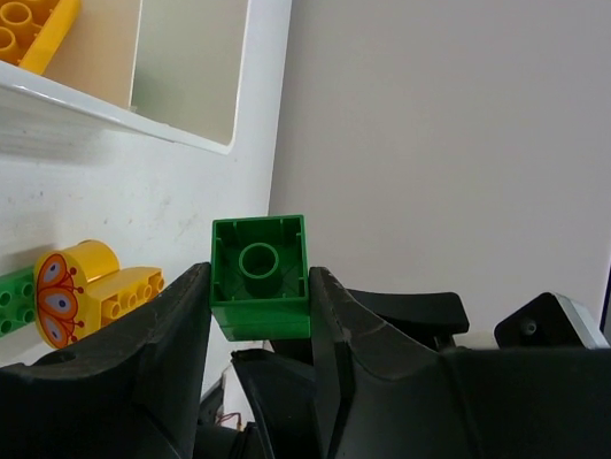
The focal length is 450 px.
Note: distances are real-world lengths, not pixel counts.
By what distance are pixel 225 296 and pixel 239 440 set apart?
1.374 feet

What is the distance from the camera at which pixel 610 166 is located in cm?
69.4

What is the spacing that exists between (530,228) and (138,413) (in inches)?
29.66

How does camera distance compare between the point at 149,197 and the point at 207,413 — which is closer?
the point at 149,197

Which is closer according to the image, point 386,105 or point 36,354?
point 36,354

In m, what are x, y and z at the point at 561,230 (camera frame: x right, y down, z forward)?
(0.397, 0.002, 0.712)

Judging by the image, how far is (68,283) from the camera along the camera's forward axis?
0.821ft

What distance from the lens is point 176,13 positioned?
1.006 ft

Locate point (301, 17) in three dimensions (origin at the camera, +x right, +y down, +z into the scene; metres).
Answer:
(-0.007, -0.360, 0.760)

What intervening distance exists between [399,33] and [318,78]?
0.483 ft

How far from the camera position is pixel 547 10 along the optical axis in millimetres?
691

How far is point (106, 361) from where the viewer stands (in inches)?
2.73

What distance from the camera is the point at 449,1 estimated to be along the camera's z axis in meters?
0.715

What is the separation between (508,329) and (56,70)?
28.1 centimetres

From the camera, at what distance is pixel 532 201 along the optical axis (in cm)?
71.5

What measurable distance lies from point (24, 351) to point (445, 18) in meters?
0.726

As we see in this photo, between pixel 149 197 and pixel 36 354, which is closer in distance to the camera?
pixel 36 354

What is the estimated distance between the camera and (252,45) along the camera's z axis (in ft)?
1.887

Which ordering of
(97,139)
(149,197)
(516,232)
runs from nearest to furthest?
(97,139) < (149,197) < (516,232)

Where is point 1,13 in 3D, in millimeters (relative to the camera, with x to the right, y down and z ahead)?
(-141, -100, 199)

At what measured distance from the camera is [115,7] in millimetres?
228

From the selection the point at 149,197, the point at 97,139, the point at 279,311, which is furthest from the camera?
the point at 149,197

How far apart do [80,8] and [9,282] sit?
0.503ft
